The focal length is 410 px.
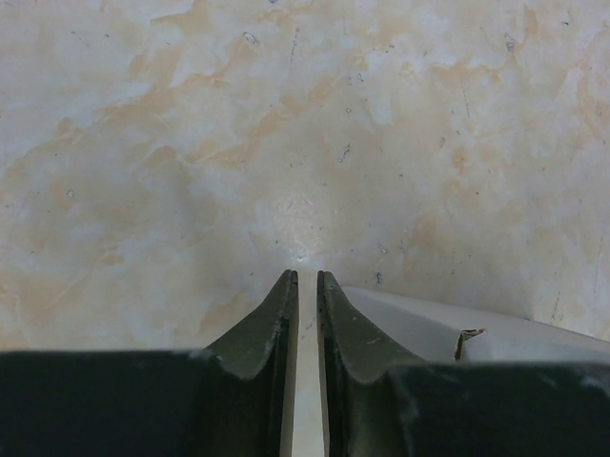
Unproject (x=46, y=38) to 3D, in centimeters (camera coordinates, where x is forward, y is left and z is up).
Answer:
(15.5, 9.8, 7.2)

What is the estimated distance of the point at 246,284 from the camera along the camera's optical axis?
0.180 metres

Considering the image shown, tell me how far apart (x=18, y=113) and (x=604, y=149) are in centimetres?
34.0

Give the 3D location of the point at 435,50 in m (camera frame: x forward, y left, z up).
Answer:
(0.228, -0.072, 0.099)

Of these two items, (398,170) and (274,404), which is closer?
(274,404)

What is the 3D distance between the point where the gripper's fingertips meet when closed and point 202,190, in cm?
6.2

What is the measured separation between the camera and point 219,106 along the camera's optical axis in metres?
0.179

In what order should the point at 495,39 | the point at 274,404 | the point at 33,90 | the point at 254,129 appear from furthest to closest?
1. the point at 495,39
2. the point at 254,129
3. the point at 33,90
4. the point at 274,404

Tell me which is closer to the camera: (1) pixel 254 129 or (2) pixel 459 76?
(1) pixel 254 129

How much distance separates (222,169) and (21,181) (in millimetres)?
74

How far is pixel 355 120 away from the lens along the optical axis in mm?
205

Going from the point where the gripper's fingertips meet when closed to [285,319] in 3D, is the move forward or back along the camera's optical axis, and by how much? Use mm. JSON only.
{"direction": "back", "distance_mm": 48}

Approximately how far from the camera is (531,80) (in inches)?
10.10

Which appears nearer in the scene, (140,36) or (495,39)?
(140,36)

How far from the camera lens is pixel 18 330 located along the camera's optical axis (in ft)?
0.482

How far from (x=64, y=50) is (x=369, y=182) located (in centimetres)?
14.2

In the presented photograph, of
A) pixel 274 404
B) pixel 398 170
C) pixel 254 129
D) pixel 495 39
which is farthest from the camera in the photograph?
pixel 495 39

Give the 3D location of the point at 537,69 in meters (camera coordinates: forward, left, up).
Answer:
(0.259, -0.148, 0.102)

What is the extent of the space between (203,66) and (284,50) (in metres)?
0.040

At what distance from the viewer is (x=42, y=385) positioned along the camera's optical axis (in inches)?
1.27

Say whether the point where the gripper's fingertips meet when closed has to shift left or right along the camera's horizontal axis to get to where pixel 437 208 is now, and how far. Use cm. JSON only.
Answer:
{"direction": "right", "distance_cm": 7.1}

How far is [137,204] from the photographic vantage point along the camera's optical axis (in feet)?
0.540

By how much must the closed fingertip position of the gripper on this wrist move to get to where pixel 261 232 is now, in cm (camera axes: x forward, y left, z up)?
(3.5, 2.0, 1.7)

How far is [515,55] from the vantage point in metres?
0.252

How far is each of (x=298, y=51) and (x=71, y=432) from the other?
193 mm

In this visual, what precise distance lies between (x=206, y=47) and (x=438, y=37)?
132 mm

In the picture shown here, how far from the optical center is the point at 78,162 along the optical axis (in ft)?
0.515
